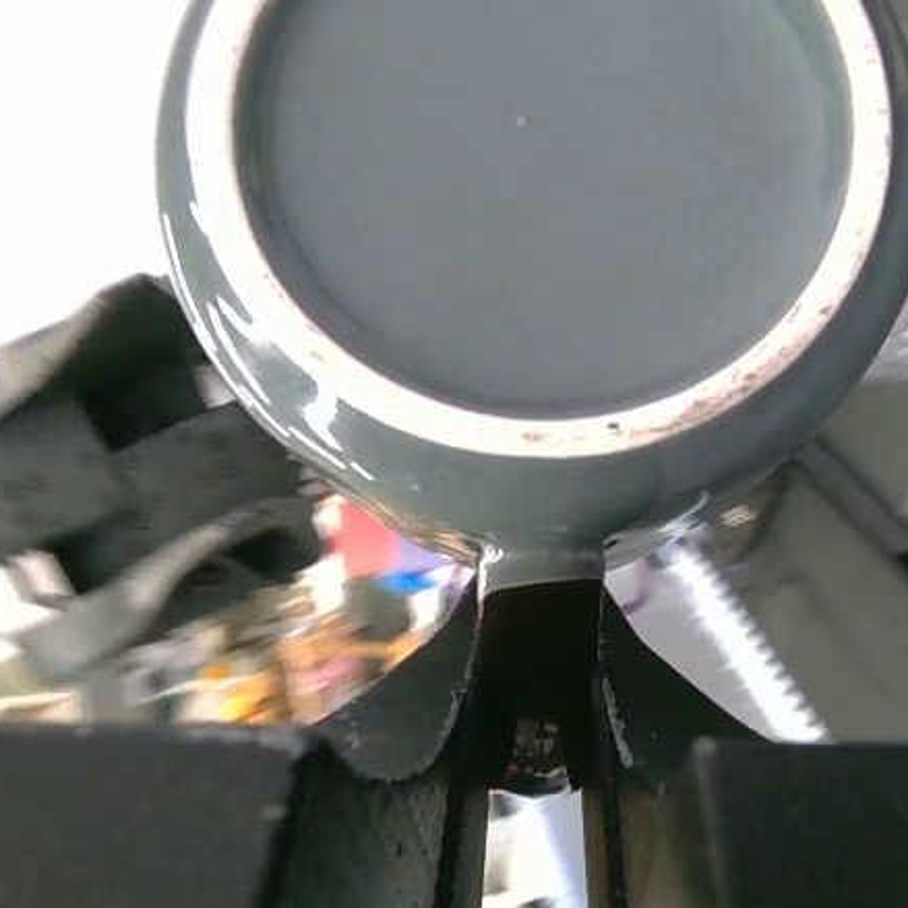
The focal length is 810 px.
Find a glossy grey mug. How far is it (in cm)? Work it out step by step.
Position in the image: (542, 267)
Opposite edges: (178, 294), (904, 294)
Size in the image = 904 - 178 = 726 px
Physical size ≈ 8.0 cm
Distance from the camera = focal length · physical size / size in the image = 810 · 8.0 / 726 = 8.9 cm
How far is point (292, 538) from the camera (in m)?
0.258
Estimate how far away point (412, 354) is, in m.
0.083
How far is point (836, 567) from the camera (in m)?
0.426
